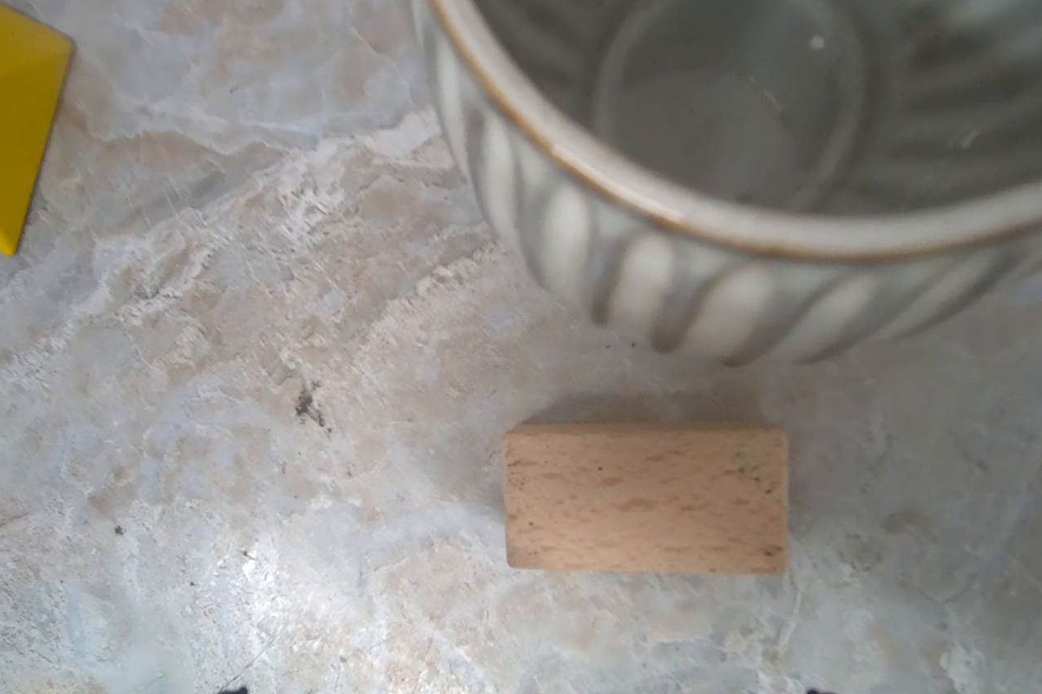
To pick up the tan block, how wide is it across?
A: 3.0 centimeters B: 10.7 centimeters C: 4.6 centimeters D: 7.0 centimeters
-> A: 3.0 centimeters
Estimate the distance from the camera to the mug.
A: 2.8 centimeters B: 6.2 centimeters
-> B: 6.2 centimeters
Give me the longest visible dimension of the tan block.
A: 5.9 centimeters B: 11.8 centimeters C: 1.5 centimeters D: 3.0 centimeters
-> A: 5.9 centimeters
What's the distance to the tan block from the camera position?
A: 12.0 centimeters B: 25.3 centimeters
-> A: 12.0 centimeters
